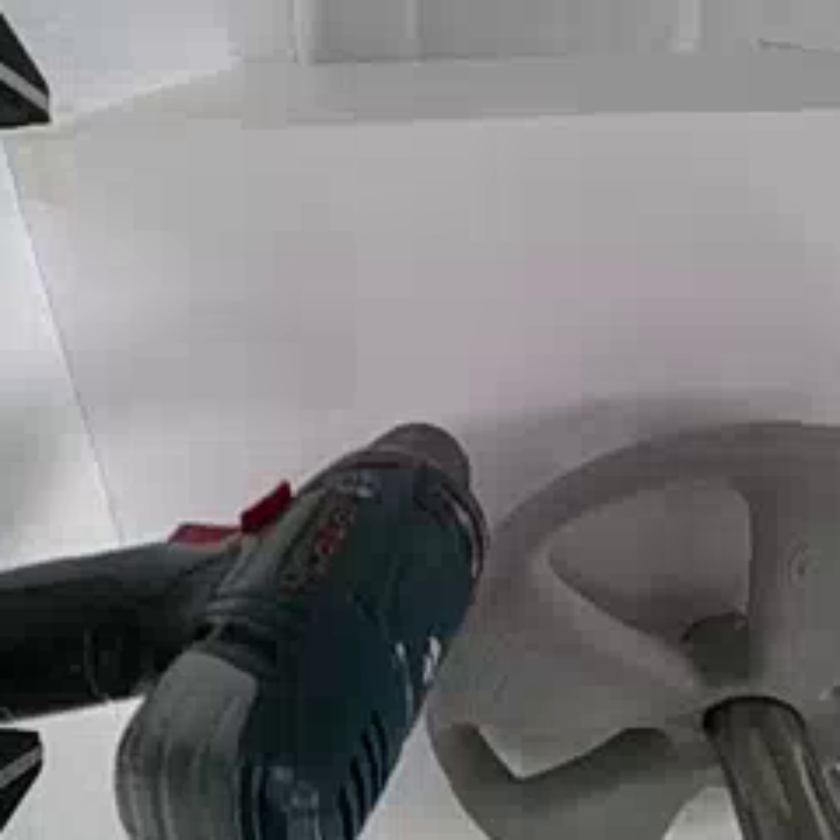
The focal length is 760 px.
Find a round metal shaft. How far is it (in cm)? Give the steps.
Location: (754, 726)
Opposite edges: (734, 792), (814, 759)
Apparent size = √((814 − 734)² + (792 − 759)²) = 87 px
Physical size ≈ 3.4 cm
Distance from the camera = focal length × physical size ÷ apparent size = 760 × 3.4 ÷ 87 = 29.7 cm
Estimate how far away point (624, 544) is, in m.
0.346
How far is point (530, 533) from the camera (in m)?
0.295
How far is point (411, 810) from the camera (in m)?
0.446
